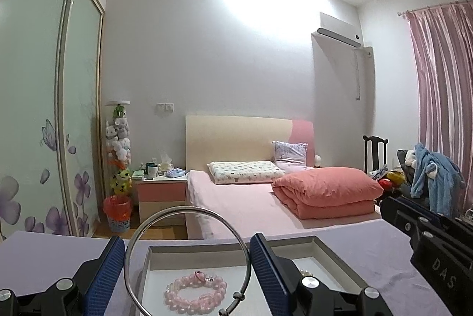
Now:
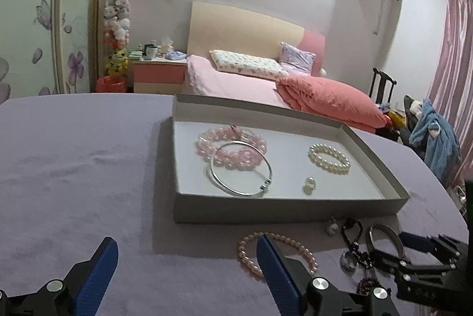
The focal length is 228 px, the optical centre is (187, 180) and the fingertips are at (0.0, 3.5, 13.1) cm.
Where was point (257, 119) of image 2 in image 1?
[223, 258]
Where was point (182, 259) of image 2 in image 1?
out of view
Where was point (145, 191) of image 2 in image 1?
out of view
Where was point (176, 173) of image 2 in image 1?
out of view
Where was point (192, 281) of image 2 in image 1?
out of view
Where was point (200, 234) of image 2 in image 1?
out of view
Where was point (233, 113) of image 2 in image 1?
[200, 257]
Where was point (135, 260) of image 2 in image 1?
out of view
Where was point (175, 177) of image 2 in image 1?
out of view
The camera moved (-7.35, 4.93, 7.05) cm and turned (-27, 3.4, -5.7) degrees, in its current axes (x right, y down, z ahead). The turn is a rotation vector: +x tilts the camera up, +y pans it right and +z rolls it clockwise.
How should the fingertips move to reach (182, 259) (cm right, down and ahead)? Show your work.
Match in image 1: out of view, so can't triangulate
Depth ≈ 16.3 cm
Right of the camera ≈ -0.4 cm
Down from the camera ≈ 5.9 cm
Offset = (right, down, depth) - fingertips = (-0.4, 5.9, 16.3) - (0.0, 3.5, 13.1) = (-0.4, 2.4, 3.2) cm
Would closing now pinch that exact spot? no
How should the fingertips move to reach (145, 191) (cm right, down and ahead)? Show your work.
Match in image 1: out of view, so can't triangulate
Depth ≈ 21.2 cm
Right of the camera = (x - centre x) · depth / focal length = (145 - 187) · 21.2 / 228 = -3.9 cm
Down from the camera = (y - centre y) · depth / focal length = (191 - 180) · 21.2 / 228 = 1.0 cm
Offset = (right, down, depth) - fingertips = (-3.9, 1.0, 21.2) - (0.0, 3.5, 13.1) = (-3.9, -2.5, 8.1) cm
Would closing now pinch that exact spot? no
